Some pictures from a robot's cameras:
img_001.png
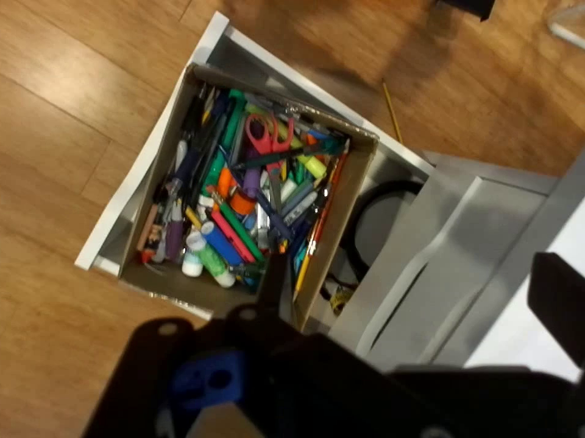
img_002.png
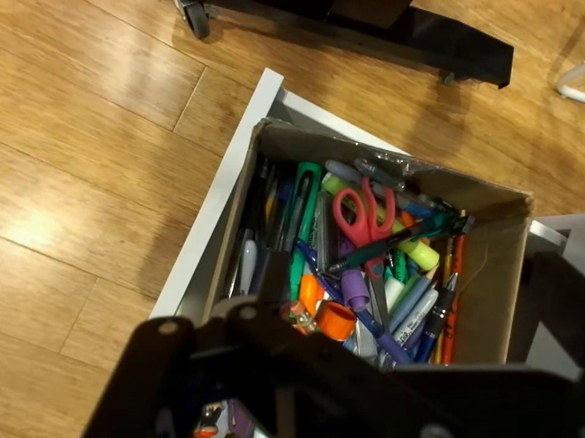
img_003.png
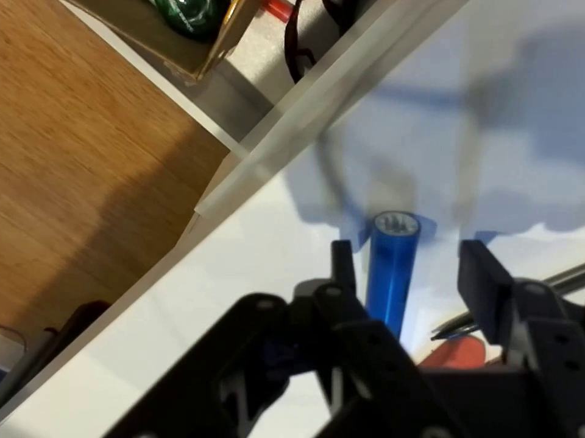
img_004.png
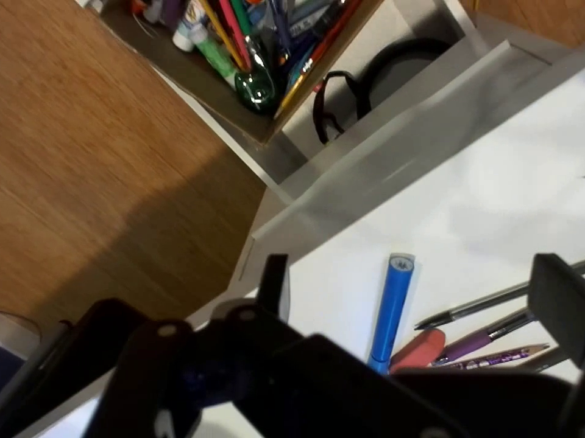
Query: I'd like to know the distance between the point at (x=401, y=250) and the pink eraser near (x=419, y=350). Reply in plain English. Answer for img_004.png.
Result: That's roughly 9.1 cm.
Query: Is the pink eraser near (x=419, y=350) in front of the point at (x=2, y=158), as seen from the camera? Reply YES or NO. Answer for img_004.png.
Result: YES
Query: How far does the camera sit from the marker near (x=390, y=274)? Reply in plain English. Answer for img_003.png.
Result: Maybe 16.8 cm.
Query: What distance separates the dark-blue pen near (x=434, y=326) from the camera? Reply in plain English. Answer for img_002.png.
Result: Looks like 34.3 cm.
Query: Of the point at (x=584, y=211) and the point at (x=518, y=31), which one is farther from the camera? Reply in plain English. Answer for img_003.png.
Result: The point at (x=584, y=211) is deeper.
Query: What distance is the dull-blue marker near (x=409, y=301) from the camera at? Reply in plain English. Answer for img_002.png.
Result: I'd say 34.9 cm.
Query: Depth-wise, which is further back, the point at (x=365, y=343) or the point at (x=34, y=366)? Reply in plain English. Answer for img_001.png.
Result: The point at (x=34, y=366), it's more distant.
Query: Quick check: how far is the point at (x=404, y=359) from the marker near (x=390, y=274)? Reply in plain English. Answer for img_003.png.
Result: Approximately 8.1 cm.
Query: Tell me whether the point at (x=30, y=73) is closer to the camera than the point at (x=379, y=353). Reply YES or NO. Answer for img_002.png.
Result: NO
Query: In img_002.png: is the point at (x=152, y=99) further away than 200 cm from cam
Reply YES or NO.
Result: NO
